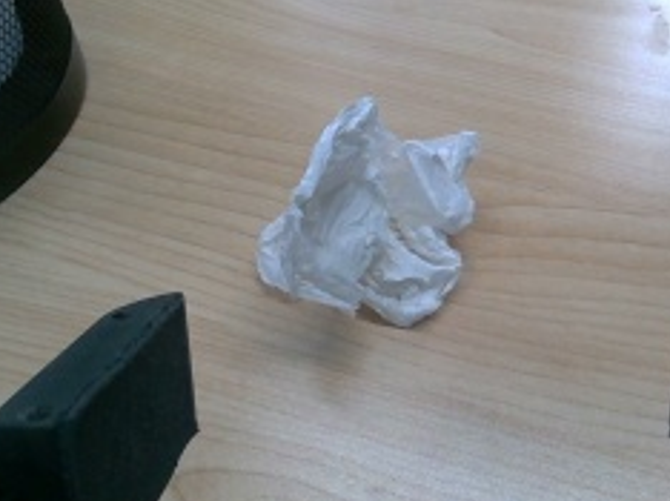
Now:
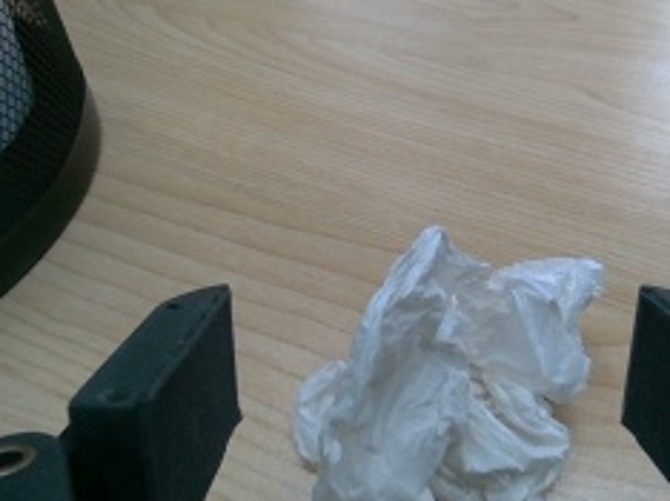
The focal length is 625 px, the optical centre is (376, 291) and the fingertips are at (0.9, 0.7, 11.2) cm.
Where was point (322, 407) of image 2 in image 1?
[279, 247]
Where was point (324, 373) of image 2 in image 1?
[280, 220]
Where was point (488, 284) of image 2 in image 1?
[393, 154]
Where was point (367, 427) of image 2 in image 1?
[317, 226]
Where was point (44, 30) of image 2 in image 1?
out of view
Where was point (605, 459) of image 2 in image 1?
[489, 279]
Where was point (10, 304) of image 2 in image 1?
[19, 199]
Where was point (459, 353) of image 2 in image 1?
[380, 194]
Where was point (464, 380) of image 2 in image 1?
[384, 216]
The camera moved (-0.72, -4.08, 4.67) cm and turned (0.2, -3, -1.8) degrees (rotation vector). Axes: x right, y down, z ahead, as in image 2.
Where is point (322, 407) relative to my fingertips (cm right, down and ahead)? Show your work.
Same point in image 1: (279, 247)
Lens distortion: small
Without the rotation = (279, 247) rotated by (-0.2, 3, 1.8) degrees = (314, 247)
Parallax in y = 247 - 407 = -160 px
Pixels from centre = 247 - 291 = -44 px
Depth = (focal length * move down - pixels from centre * move ahead) / parallax = (625 * (-4.08) - (-44) * 4.67) / (-160) = (-2550 - (-205.48)) / (-160) = -2344.52 / (-160) = 14.7 cm
Right of the camera = (x - centre x) * depth / focal length = (322 - 376) * 14.7 / 625 = -1.3 cm
Down from the camera = (y - centre y) * depth / focal length = (407 - 291) * 14.7 / 625 = 2.7 cm
Offset = (right, down, depth) - fingertips = (-1.3, 2.7, 14.7) - (0.9, 0.7, 11.2) = (-2.2, 2.0, 3.5) cm
Would closing now pinch that exact spot? no
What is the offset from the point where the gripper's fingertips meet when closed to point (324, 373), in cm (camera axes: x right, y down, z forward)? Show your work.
Same point in image 1: (280, 220)
Lens distortion: small
Without the rotation = (280, 220) rotated by (-0.2, 3, 1.8) degrees = (316, 220)
Parallax in y = 220 - 373 = -153 px
Pixels from centre = 220 - 291 = -71 px
Depth = (focal length * move down - pixels from centre * move ahead) / parallax = (625 * (-4.08) - (-71) * 4.67) / (-153) = (-2550 - (-331.57)) / (-153) = -2218.43 / (-153) = 14.5 cm
Right of the camera = (x - centre x) * depth / focal length = (324 - 376) * 14.5 / 625 = -1.2 cm
Down from the camera = (y - centre y) * depth / focal length = (373 - 291) * 14.5 / 625 = 1.9 cm
Offset = (right, down, depth) - fingertips = (-1.2, 1.9, 14.5) - (0.9, 0.7, 11.2) = (-2.1, 1.2, 3.3) cm
Would closing now pinch that exact spot? no
